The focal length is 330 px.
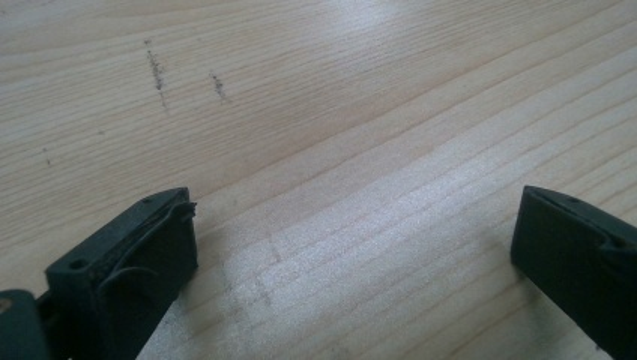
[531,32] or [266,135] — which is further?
[531,32]

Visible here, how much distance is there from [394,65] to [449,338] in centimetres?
10.0

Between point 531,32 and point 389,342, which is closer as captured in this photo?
point 389,342

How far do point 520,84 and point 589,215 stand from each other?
0.077 m

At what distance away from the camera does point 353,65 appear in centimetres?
13.2

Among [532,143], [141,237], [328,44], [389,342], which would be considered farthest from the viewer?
[328,44]

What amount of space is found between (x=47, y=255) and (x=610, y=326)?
0.144 meters

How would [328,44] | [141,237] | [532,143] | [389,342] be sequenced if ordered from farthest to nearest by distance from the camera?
[328,44]
[532,143]
[389,342]
[141,237]

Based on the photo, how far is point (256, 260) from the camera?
97mm

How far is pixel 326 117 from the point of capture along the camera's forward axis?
121 mm

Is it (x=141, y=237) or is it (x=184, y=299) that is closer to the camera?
(x=141, y=237)

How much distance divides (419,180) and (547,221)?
0.040 meters

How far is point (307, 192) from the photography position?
0.352ft

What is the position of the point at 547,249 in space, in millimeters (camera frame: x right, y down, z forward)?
(54, 16, 77)

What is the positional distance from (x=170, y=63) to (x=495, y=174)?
0.131 m

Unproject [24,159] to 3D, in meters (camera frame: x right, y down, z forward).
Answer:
(-0.103, -0.007, 0.114)

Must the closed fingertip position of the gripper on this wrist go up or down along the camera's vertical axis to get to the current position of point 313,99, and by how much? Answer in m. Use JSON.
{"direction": "up", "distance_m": 0.038}

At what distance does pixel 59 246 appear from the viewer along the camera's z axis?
10.0 centimetres

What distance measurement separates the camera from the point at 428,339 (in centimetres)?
8.8

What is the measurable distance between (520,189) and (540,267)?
0.036 metres

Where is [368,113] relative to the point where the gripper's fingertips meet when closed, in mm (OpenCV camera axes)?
(9, -32, 8)

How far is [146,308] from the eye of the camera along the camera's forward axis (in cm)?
6.6

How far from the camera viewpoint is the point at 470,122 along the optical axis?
0.393 ft

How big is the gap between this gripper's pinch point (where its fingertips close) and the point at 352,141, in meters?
0.021

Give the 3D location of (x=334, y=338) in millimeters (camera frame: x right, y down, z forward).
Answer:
(4, 43, 88)

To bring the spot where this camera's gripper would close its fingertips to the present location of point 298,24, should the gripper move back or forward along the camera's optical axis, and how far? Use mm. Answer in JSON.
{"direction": "forward", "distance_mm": 29}

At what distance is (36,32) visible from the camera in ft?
0.465
